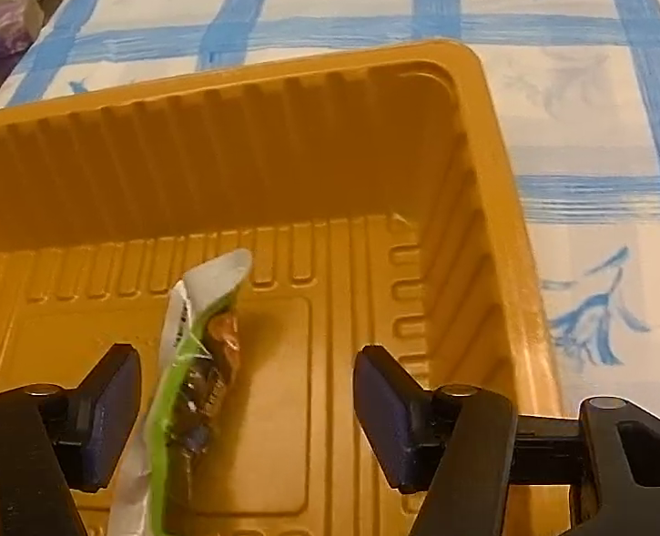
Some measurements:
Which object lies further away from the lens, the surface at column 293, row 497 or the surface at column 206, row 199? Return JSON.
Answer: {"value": "surface at column 206, row 199"}
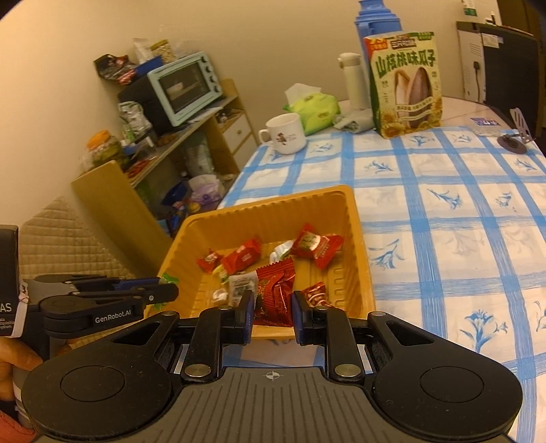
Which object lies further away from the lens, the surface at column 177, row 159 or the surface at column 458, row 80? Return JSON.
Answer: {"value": "surface at column 177, row 159"}
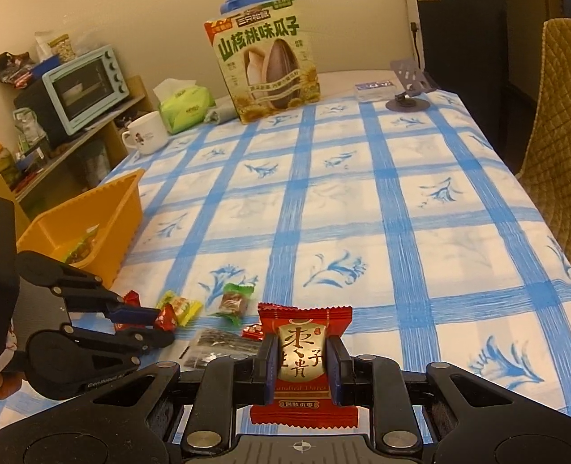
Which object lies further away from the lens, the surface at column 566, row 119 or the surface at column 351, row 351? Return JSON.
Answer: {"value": "surface at column 566, row 119"}
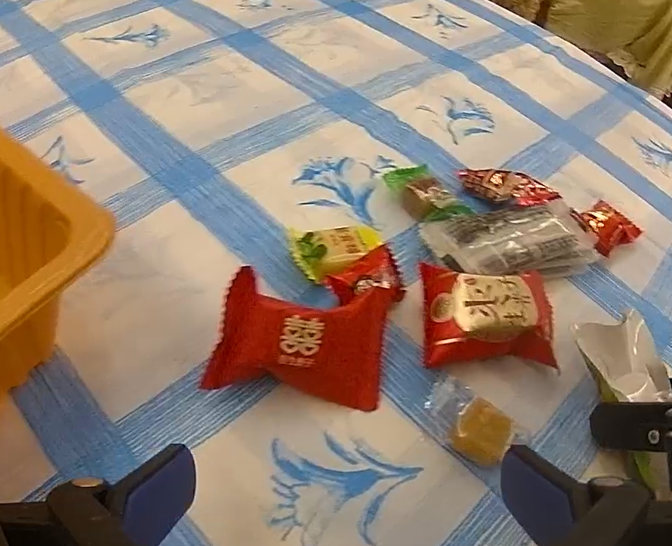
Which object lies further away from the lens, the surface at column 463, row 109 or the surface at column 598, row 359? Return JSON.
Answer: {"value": "surface at column 463, row 109"}
